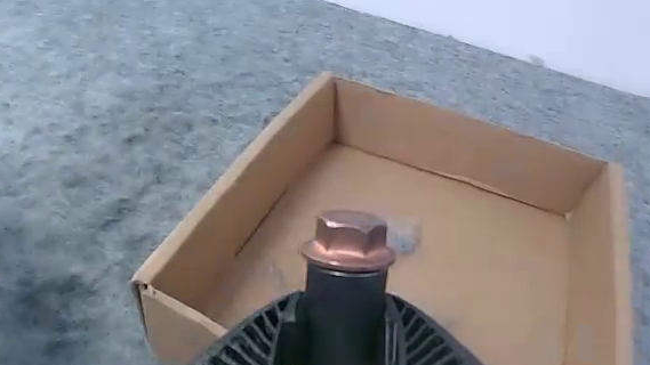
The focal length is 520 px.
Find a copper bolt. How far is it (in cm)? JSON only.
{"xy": [348, 240], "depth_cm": 11.2}
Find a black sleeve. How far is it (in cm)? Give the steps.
Pixel: (338, 354)
Endpoints: (296, 340), (378, 346)
Apparent size = sqrt((378 - 296)^2 + (346 - 340)^2) = 82 px
Physical size ≈ 1.8 cm
Distance from the camera = focal length * physical size / apparent size = 520 * 1.8 / 82 = 11.4 cm
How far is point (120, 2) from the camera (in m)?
0.44
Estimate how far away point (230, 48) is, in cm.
42.5
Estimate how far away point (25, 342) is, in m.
0.21
